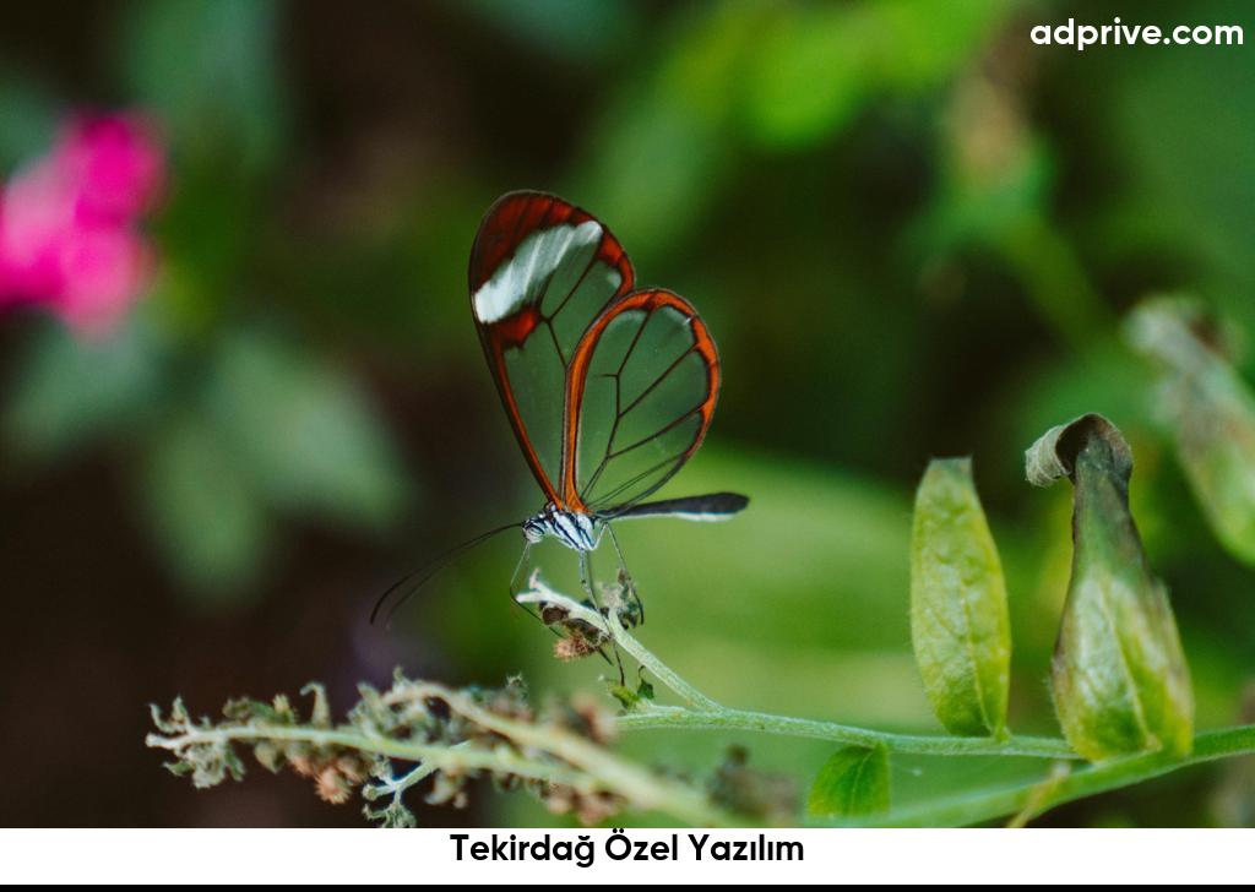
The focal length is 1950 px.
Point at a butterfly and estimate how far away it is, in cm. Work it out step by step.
Position in the image: (587, 376)
Opposite edges: (531, 192), (633, 594)
Size in the image = √((633 - 531)² + (594 - 192)²) = 415 px
Real size ≈ 4.3 cm
Depth = focal length × real size / size in the image = 1950 × 4.3 / 415 = 20.2 cm
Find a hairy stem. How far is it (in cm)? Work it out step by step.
Position in the image: (778, 724)
Opposite edges: (519, 596), (1076, 757)
Size in the image = √((1076 - 519)² + (757 - 596)²) = 580 px
Real size ≈ 4.8 cm
Depth = focal length × real size / size in the image = 1950 × 4.8 / 580 = 16.1 cm
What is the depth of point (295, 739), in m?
0.157
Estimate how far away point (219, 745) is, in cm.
15.6
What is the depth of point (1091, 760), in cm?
16.8
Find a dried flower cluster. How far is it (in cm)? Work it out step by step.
Position in the image: (405, 740)
Opposite edges: (148, 737), (604, 744)
Size in the image = √((604 - 148)² + (744 - 737)²) = 456 px
Real size ≈ 3.6 cm
Depth = focal length × real size / size in the image = 1950 × 3.6 / 456 = 15.4 cm
